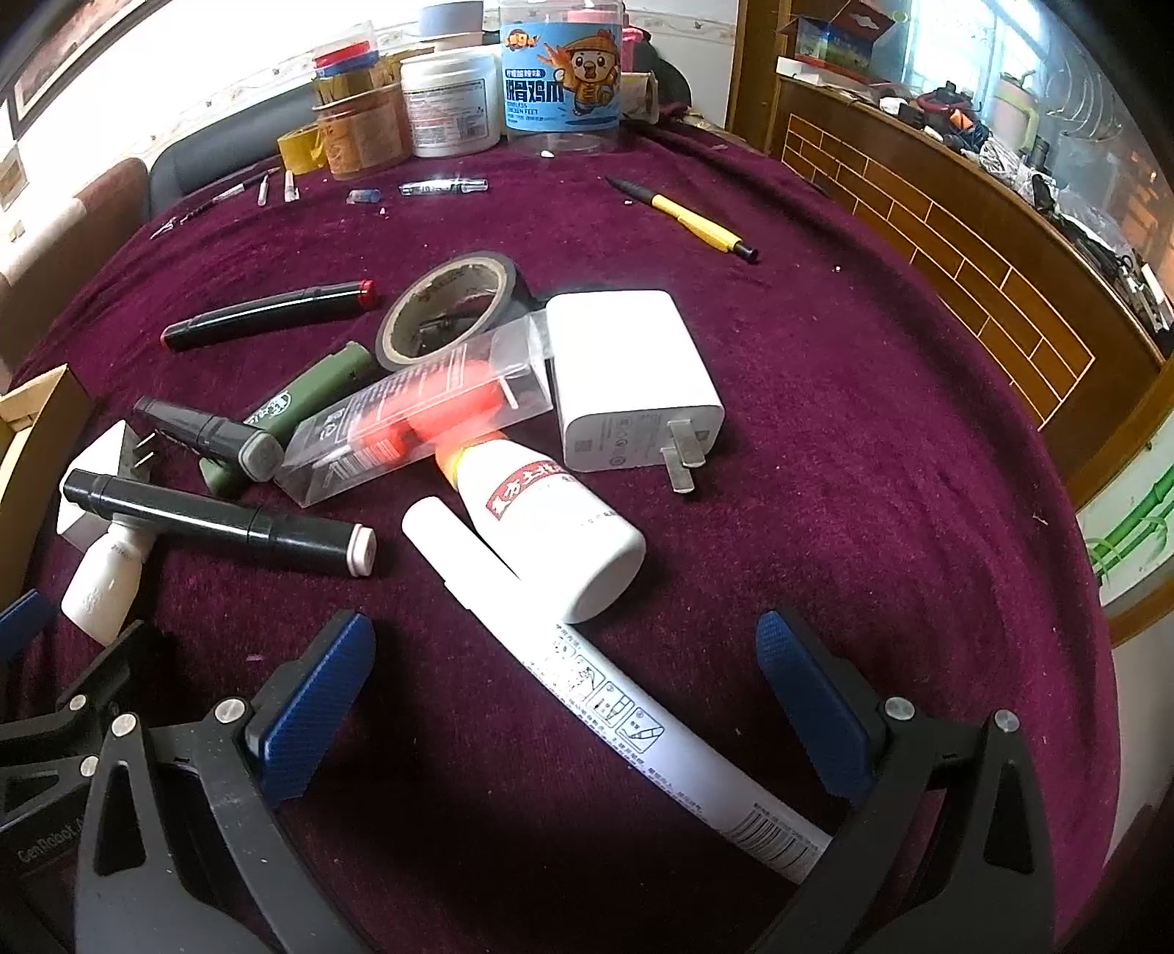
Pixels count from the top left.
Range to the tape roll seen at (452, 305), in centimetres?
16.5 centimetres
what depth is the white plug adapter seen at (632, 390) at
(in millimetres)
121 millimetres
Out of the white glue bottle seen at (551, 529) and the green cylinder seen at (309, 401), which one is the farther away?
the green cylinder
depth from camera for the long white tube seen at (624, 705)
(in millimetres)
90 millimetres
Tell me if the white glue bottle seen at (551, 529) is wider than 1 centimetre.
yes
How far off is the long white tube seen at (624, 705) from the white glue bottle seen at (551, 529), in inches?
1.7 inches
